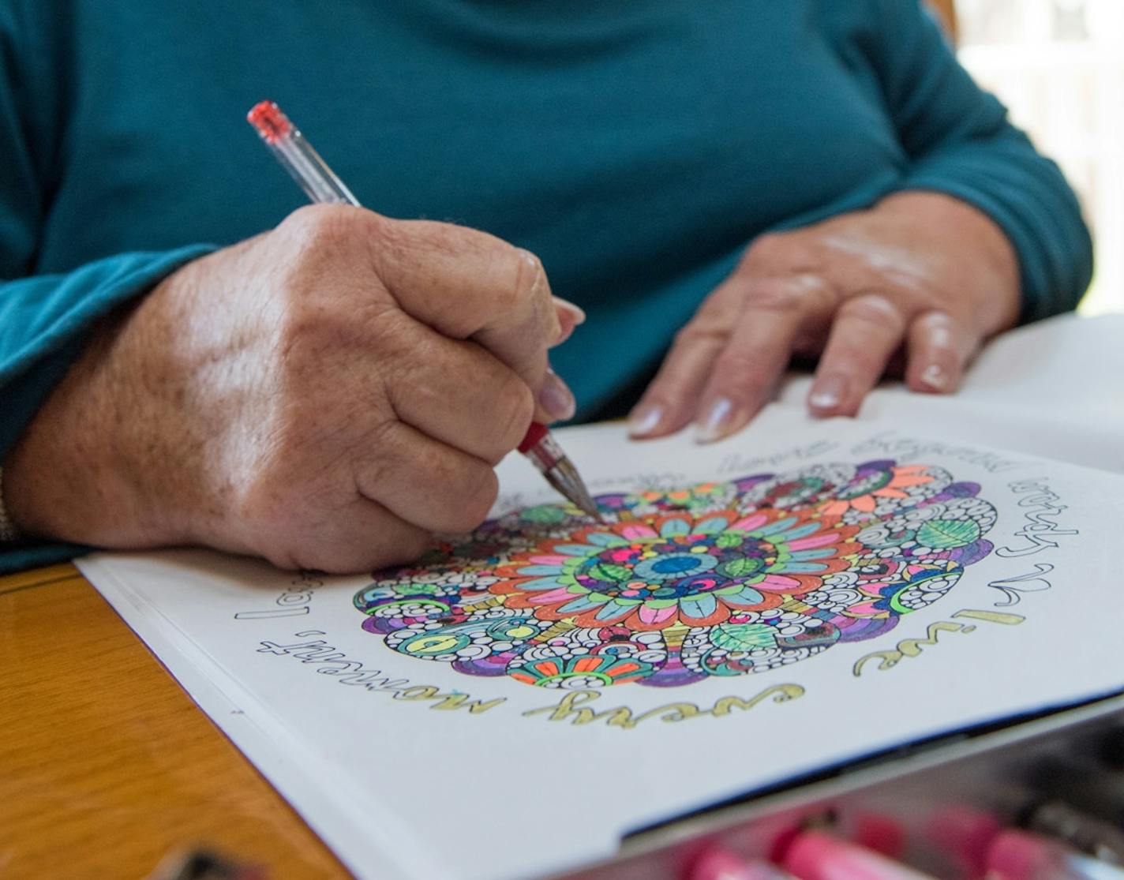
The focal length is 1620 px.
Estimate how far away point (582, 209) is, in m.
0.577
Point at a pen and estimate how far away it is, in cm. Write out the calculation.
Position in the image: (337, 192)
Opposite edges: (256, 105), (601, 516)
Apparent size = √((601 - 256)² + (516 - 105)²) = 537 px
Real size ≈ 13.8 cm
Depth = focal length · real size / apparent size = 1620 · 13.8 / 537 = 41.6 cm
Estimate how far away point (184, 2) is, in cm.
52.5
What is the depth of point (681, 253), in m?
0.602
